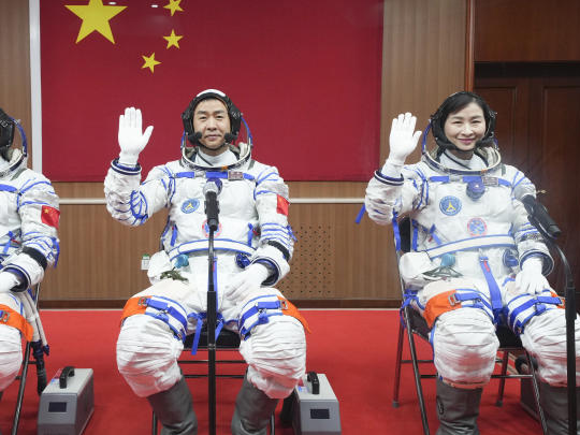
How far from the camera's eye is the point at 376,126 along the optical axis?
497cm

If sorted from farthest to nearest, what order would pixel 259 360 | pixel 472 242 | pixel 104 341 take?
pixel 104 341 → pixel 472 242 → pixel 259 360

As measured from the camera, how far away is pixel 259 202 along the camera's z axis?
8.35ft

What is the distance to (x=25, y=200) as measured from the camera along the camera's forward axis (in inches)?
93.1

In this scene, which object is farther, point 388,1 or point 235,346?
point 388,1

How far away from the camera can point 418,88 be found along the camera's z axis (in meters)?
5.03

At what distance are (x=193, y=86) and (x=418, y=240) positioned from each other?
2.72 meters

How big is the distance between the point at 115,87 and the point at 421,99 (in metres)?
2.72

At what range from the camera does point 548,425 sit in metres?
2.52

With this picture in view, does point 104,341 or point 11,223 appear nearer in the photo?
point 11,223

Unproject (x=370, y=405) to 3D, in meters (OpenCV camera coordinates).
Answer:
(0.40, 0.99, 3.04)

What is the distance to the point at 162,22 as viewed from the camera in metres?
4.59

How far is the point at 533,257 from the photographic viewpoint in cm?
256

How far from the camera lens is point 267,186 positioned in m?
2.56

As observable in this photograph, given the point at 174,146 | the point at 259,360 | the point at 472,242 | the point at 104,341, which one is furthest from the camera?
the point at 174,146

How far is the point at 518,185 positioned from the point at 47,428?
2425 mm

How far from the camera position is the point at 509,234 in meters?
2.71

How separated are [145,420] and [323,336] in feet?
5.89

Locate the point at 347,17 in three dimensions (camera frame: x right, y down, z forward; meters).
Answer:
(0.49, -1.76, 4.84)

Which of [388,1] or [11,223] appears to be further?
[388,1]

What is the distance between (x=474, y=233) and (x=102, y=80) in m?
3.37

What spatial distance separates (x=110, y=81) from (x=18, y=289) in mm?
2828

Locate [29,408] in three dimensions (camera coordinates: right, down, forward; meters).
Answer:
(-1.36, 1.00, 2.74)
